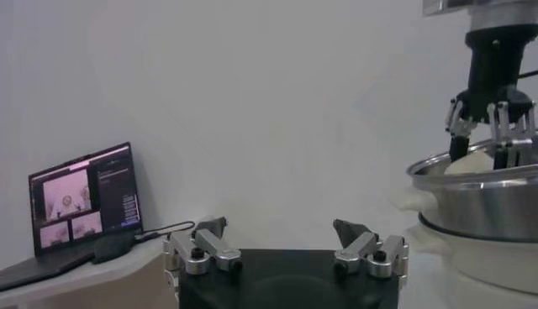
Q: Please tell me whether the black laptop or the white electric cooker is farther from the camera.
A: black laptop
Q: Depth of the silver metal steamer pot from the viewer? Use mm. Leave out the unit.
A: 283
